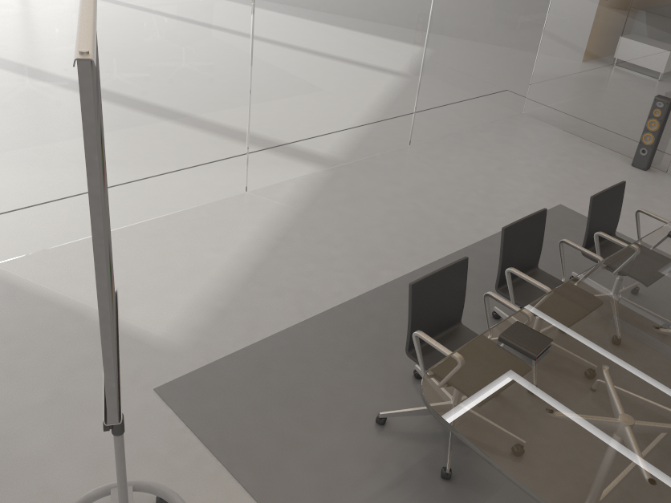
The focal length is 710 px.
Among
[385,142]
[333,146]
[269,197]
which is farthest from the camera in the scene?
[385,142]

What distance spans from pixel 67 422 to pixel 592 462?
235 cm

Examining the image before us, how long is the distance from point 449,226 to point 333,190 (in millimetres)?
993

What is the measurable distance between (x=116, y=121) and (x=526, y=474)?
3315 millimetres

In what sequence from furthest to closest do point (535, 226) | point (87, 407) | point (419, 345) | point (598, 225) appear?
point (598, 225) > point (535, 226) > point (87, 407) > point (419, 345)

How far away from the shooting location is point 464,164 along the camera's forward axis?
21.2ft

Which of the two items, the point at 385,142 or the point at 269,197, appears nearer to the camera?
the point at 269,197

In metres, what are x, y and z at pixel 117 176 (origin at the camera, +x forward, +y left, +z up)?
(4.71, 1.43, 0.49)

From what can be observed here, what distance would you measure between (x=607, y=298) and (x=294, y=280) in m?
1.97

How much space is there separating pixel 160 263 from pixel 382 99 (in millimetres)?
2568

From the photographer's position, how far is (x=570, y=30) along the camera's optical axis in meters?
7.10

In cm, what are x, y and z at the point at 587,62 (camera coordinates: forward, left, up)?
(706, -253, 191)

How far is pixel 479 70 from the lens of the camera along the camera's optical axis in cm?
690

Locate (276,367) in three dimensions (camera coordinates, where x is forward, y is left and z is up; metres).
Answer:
(3.87, 0.32, -0.62)

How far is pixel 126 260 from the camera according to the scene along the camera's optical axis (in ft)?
15.1

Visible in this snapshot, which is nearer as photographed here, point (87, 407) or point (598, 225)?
point (87, 407)

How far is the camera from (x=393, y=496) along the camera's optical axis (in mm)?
3203

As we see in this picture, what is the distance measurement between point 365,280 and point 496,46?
11.2 ft

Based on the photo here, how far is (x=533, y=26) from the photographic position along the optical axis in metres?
7.18

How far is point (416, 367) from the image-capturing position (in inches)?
152

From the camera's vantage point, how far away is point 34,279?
4327 mm

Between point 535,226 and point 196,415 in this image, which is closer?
point 196,415

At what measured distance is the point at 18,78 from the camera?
13.1ft
